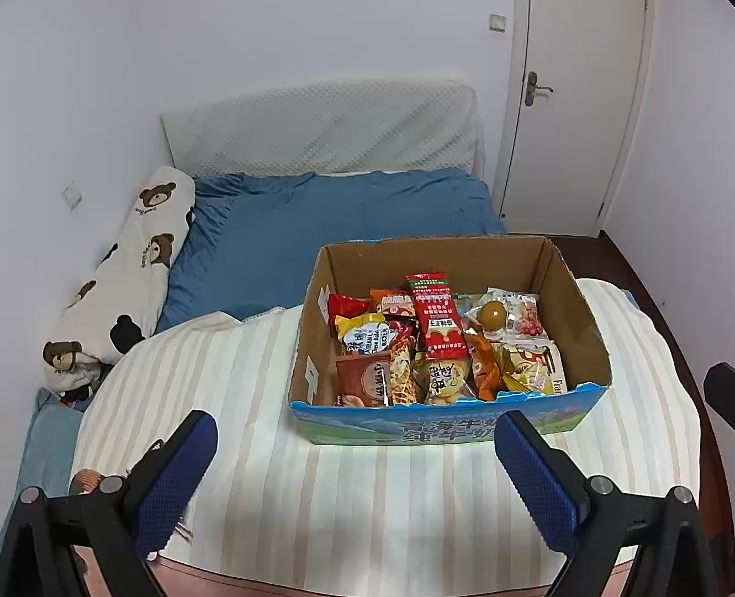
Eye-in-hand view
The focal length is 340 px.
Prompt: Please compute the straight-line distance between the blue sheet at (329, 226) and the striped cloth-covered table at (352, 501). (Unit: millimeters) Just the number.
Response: 1032

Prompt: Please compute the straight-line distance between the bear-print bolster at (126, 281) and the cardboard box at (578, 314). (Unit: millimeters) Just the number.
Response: 1167

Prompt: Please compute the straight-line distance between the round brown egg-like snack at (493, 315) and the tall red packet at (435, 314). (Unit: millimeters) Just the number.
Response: 74

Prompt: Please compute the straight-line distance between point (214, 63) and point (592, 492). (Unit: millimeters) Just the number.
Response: 1688

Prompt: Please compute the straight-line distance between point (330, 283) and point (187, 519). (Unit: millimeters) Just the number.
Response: 358

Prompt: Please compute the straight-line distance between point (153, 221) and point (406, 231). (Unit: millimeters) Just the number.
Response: 948

